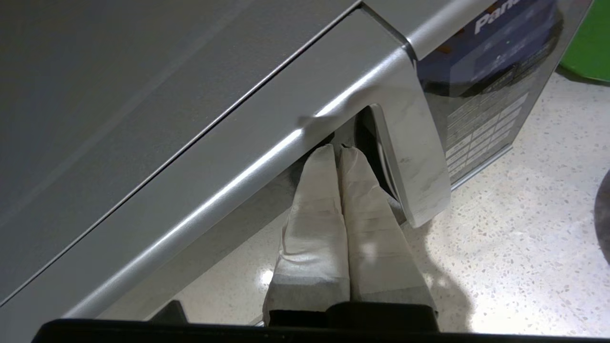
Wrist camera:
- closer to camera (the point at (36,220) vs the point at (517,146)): point at (36,220)
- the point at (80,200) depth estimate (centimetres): 13.9
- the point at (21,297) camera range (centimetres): 13.5
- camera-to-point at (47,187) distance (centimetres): 15.2
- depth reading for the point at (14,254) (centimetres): 14.6
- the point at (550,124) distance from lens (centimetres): 32.8
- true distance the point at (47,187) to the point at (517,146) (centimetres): 40.8
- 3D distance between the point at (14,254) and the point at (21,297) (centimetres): 2.4
